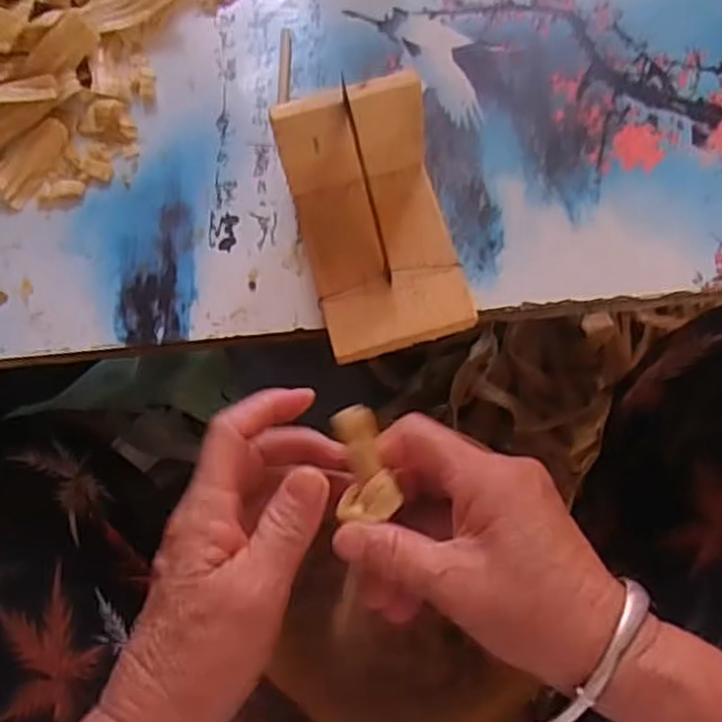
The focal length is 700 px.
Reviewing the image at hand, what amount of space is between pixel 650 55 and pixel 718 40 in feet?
0.133

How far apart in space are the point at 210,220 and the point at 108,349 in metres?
0.090

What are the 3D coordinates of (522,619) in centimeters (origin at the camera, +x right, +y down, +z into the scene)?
(6.0, 9.7, 26.2)

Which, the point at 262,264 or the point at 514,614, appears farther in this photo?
the point at 262,264

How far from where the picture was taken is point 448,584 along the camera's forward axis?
0.271 meters

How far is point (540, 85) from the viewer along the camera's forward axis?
40.9cm

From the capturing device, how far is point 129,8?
43.5cm

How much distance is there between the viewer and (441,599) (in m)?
0.272

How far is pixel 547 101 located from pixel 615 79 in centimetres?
4.3

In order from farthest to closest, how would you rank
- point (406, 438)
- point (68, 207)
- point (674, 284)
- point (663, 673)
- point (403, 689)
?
1. point (403, 689)
2. point (68, 207)
3. point (674, 284)
4. point (406, 438)
5. point (663, 673)

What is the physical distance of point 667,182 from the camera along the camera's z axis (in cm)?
37.9

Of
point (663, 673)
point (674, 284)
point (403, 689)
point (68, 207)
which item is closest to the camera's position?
point (663, 673)

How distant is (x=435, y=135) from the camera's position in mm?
400

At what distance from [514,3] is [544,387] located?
0.394 meters

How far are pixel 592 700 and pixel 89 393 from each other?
1.651ft

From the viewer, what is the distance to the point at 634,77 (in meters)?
0.408

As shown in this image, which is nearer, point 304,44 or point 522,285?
point 522,285

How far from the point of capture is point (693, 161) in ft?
1.257

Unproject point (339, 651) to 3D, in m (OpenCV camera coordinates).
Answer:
(-0.019, 0.266, 0.643)

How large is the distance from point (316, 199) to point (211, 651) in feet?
0.752

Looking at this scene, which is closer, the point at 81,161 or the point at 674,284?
the point at 674,284

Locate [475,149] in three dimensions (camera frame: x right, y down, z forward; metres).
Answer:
(0.065, -0.119, 0.395)

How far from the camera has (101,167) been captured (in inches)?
15.93
